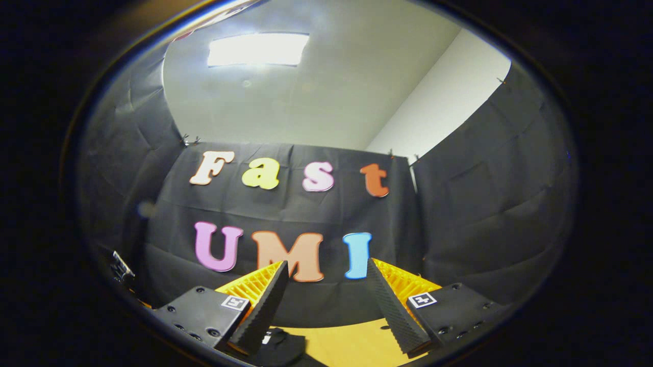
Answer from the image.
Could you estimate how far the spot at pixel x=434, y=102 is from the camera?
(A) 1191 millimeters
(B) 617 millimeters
(A)
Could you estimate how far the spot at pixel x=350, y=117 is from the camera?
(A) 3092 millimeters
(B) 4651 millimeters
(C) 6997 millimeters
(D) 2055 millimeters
(D)
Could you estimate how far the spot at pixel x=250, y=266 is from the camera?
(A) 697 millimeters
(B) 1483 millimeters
(A)
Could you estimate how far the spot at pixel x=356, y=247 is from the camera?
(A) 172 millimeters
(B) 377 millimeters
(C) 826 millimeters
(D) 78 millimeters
(C)
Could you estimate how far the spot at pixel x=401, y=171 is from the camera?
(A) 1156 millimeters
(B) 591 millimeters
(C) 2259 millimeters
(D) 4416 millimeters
(A)
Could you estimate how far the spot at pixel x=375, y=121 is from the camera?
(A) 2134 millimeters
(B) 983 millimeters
(A)
